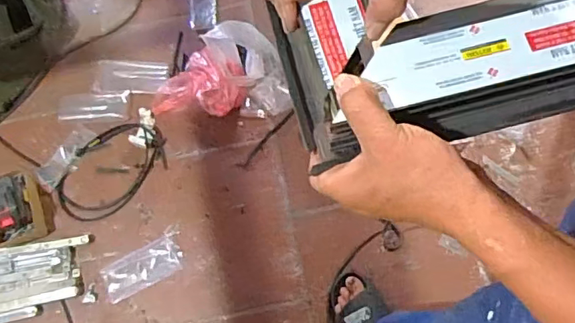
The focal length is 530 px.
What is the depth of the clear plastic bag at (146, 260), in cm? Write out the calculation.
Edge pixels: (106, 292), (179, 246)
Actual size ≈ 20.4 cm
Size in the image = sqrt((179 - 106)^2 + (292 - 246)^2) = 86 px
Depth = focal length * actual size / size in the image = 530 * 20.4 / 86 = 125.7 cm
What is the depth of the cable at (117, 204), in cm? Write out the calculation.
Edge pixels: (63, 211), (158, 127)
Actual size ≈ 31.4 cm
Size in the image = sqrt((158 - 63)^2 + (211 - 127)^2) = 127 px
Depth = focal length * actual size / size in the image = 530 * 31.4 / 127 = 131.0 cm
